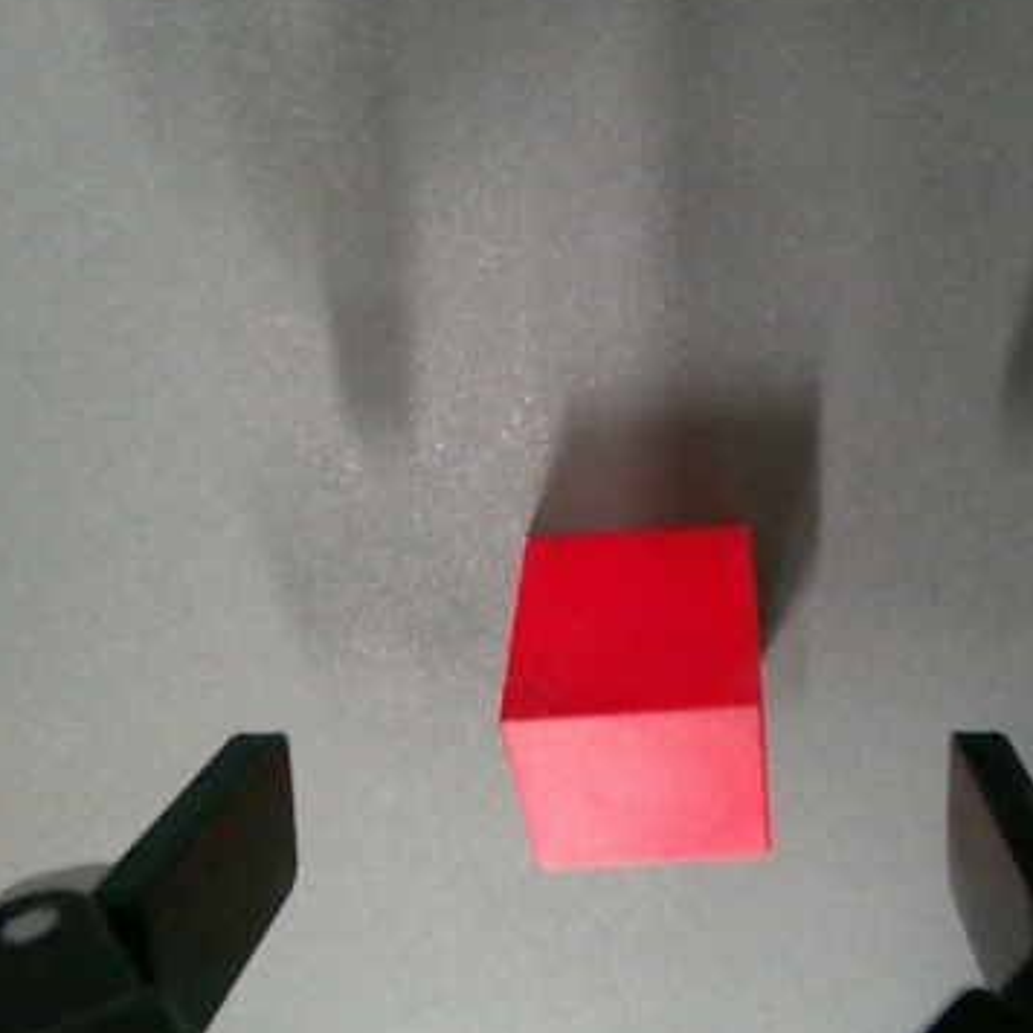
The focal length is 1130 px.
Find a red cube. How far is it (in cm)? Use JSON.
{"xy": [636, 729], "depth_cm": 14.7}
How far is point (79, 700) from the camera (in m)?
0.196
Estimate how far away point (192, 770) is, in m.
0.209
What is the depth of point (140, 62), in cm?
12.9
